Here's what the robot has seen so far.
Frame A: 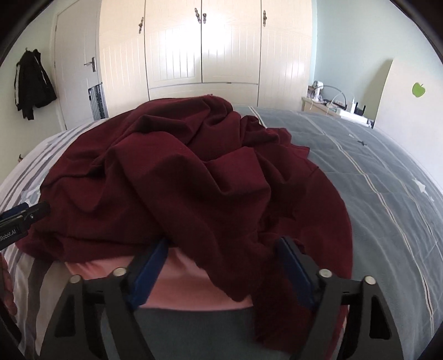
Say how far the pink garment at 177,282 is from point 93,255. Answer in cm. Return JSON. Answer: {"result_cm": 8.0}
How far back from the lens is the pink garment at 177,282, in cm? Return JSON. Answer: {"result_cm": 12.4}
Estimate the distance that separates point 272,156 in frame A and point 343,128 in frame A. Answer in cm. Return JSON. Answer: {"result_cm": 52.4}
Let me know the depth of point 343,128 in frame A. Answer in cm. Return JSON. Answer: {"result_cm": 47.8}
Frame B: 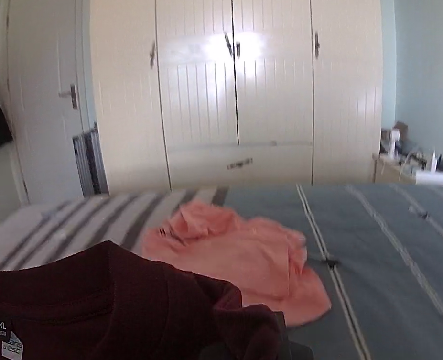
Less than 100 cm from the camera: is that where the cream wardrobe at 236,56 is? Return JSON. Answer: {"result": false}
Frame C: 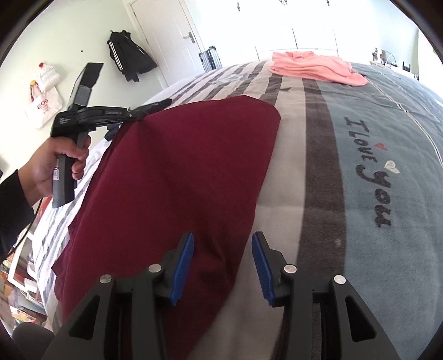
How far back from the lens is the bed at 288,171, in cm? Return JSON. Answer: {"result_cm": 17.5}
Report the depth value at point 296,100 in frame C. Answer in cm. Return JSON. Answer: {"result_cm": 28.2}
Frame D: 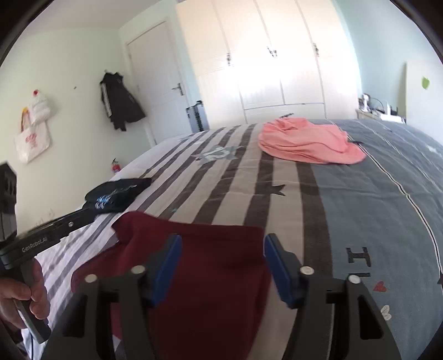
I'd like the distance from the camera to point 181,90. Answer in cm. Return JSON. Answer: {"result_cm": 202.3}
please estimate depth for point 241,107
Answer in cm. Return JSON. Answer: {"result_cm": 149.3}
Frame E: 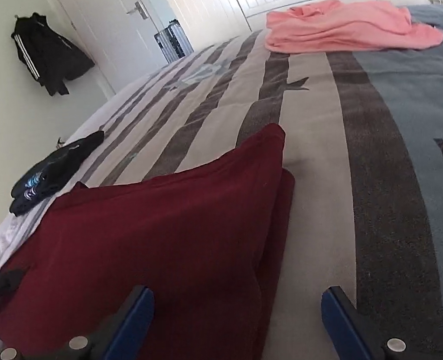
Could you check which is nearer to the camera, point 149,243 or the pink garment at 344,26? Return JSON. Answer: {"result": "point 149,243"}
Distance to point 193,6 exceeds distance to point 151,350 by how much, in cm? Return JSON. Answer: {"result_cm": 131.1}
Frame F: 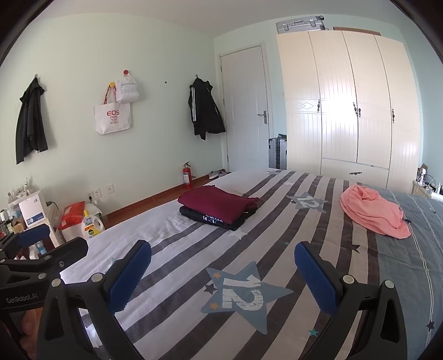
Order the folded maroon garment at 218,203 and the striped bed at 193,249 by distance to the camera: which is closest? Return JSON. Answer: {"result": "striped bed"}
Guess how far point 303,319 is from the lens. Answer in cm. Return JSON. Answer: {"result_cm": 24.2}
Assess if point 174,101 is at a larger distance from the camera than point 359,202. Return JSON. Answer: {"result": true}
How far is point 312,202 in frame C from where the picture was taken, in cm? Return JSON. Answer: {"result_cm": 14.4}
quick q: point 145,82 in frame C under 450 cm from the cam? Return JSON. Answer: {"result": true}
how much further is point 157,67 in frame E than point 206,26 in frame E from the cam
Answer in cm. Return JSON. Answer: {"result_cm": 82.0}
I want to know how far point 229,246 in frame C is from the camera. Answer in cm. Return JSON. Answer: {"result_cm": 13.6}
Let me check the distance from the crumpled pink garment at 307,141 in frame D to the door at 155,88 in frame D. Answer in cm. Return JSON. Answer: {"result_cm": 248.6}
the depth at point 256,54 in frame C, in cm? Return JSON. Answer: {"result_cm": 121.7}
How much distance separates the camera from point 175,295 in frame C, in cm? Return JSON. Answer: {"result_cm": 6.7}
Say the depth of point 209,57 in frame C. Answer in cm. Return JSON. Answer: {"result_cm": 145.9}
